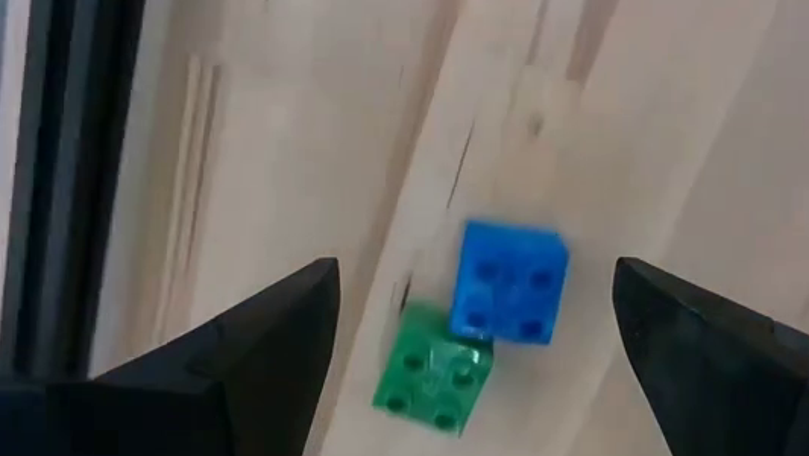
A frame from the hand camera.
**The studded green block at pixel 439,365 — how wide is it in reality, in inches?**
roughly 1.2 in

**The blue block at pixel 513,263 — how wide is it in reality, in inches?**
roughly 1.2 in

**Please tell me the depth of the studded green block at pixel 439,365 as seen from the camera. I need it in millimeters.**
roughly 152 mm

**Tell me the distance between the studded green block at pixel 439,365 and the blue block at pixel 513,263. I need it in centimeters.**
roughly 4.1 cm

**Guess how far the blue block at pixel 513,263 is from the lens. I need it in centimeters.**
roughly 14.2 cm

